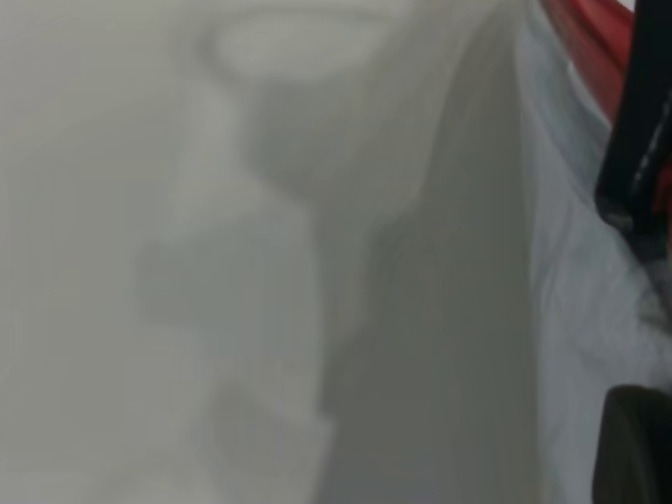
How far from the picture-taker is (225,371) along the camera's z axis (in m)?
0.289

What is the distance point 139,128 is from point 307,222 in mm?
72

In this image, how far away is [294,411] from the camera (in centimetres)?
28.8

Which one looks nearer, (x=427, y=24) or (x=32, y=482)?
(x=32, y=482)

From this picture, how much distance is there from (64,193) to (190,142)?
0.161ft

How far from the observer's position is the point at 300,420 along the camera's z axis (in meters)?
0.287

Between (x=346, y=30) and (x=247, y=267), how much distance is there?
113 mm

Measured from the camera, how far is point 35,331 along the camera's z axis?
28.5cm

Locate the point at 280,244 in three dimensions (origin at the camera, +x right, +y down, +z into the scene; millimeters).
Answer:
(-20, -3, 309)

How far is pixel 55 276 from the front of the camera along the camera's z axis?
293 mm

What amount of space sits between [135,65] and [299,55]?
64 mm

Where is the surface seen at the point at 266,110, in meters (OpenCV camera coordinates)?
(-0.027, -0.055, 0.329)

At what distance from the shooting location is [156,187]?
1.019 ft

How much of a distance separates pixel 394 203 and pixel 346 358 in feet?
0.210

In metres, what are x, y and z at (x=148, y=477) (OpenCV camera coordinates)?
(-0.060, 0.072, 0.272)

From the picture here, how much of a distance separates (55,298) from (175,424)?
60 mm

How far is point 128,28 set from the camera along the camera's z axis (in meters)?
0.334

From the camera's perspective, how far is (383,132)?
33.3cm

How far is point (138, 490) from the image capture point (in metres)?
0.269
